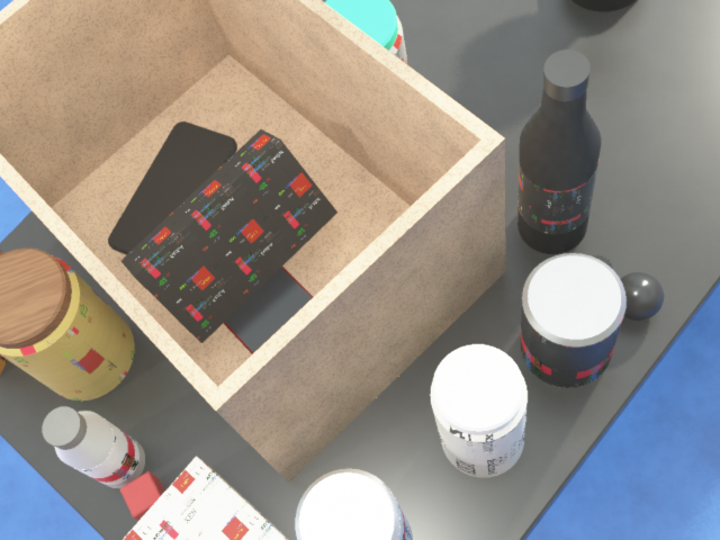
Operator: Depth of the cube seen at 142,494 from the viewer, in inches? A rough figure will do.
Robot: 30
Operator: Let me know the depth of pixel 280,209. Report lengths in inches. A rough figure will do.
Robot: 32
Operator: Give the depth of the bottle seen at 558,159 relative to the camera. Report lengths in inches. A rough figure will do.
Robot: 28
